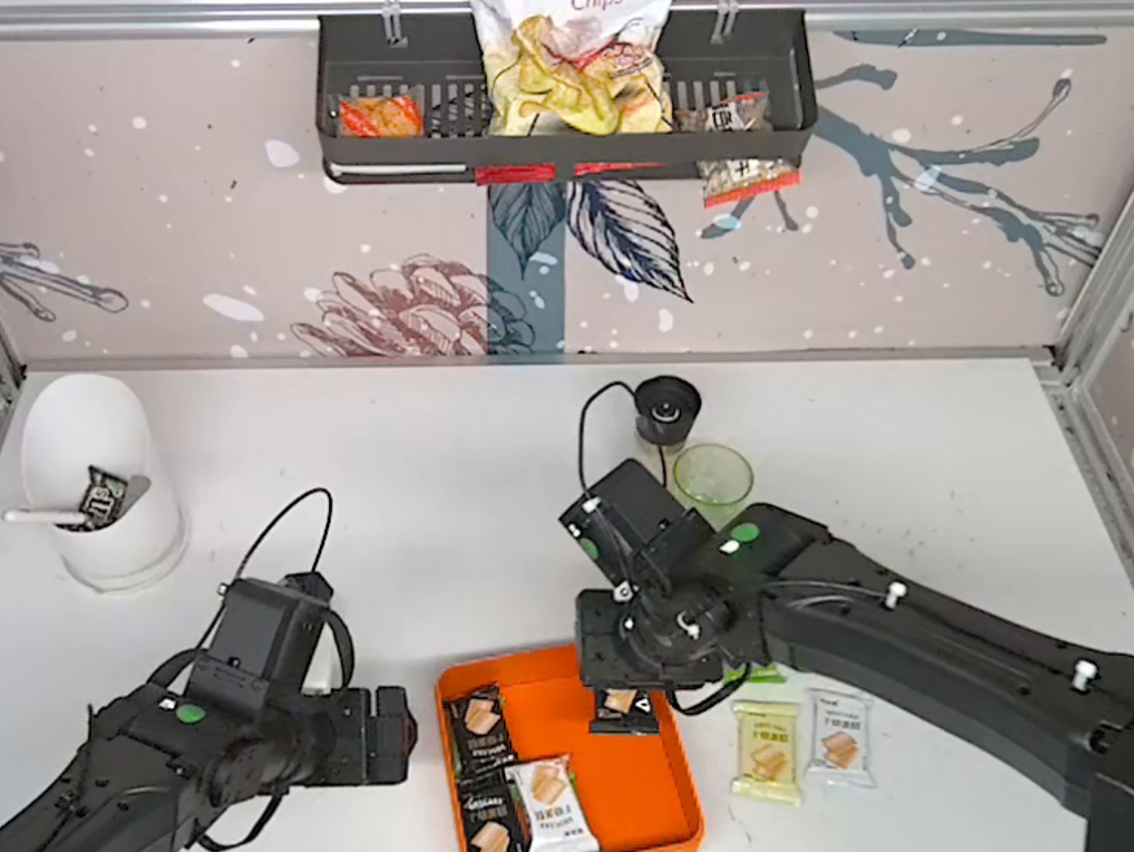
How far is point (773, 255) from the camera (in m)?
1.201
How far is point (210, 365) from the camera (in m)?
1.226
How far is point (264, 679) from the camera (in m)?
0.677
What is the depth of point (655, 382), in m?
1.032
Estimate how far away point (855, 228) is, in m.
1.181
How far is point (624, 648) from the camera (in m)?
0.758
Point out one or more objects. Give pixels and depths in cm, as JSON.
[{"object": "cream yellow cookie packet", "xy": [768, 767], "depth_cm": 91.4}]
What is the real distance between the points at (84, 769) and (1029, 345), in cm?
110.8
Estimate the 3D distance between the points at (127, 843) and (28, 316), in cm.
82.8
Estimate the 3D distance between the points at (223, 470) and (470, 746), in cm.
41.0
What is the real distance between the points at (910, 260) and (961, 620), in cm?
75.2
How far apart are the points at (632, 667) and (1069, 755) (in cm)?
32.2
